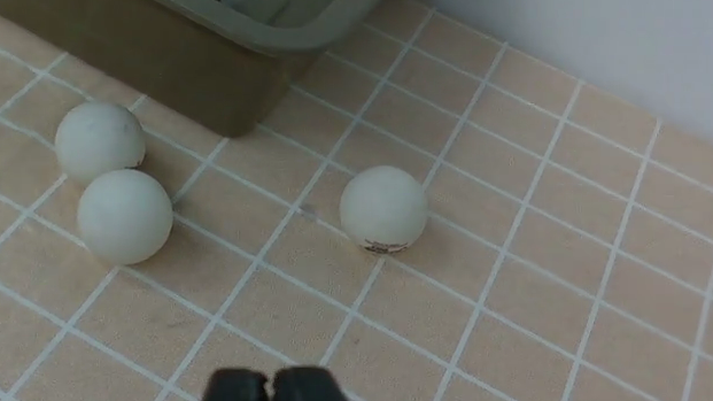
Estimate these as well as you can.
Prompt: Distance of the spot at column 497, row 115 from the lens? In centimeters, please.
Response: 58.4 cm

Prompt: Distance of the spot at column 204, row 347 from the lens? In centimeters, please.
Response: 42.3 cm

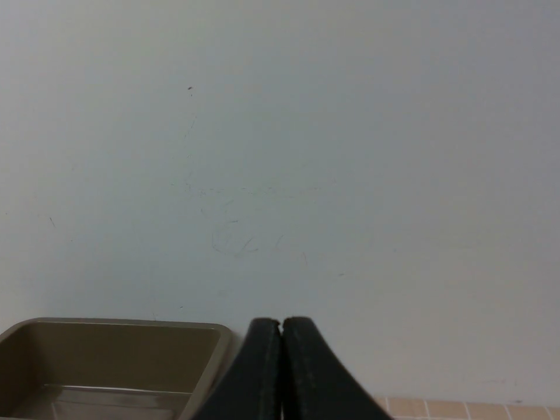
Prompt: Distance of the spot at column 184, row 36 from the lens? In centimeters, please.
Response: 60.5 cm

Prompt: Distance of the spot at column 4, row 28 from the lens? In centimeters, please.
Response: 63.4 cm

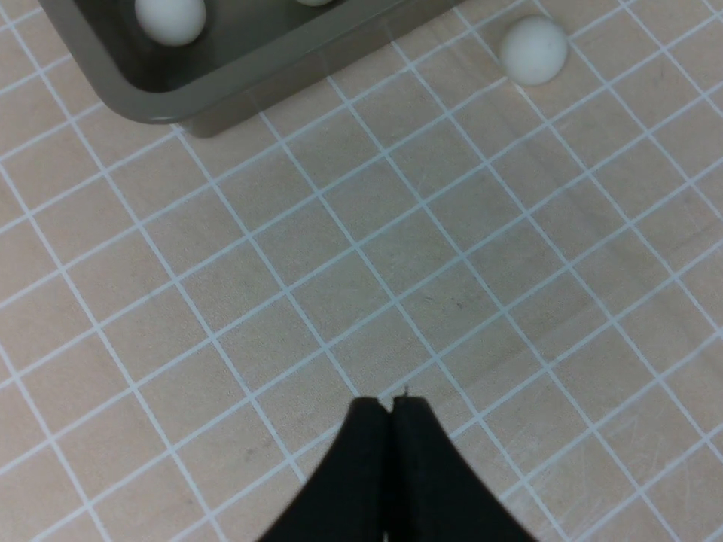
Prompt: Distance of the spot at column 519, row 354 from the lens? In centimeters, please.
Response: 37.7 cm

Prompt: Distance of the spot at column 129, row 428 from the lens? In centimeters, please.
Response: 35.8 cm

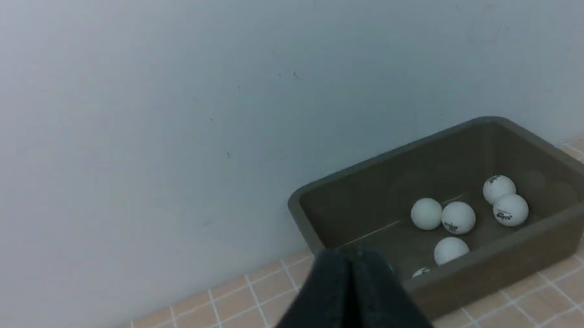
Prompt: Distance of the spot at column 139, row 115 from the lens? In centimeters, please.
Response: 62.0 cm

Prompt: Distance of the spot at column 209, row 91 from the lens? In centimeters, please.
Response: 62.9 cm

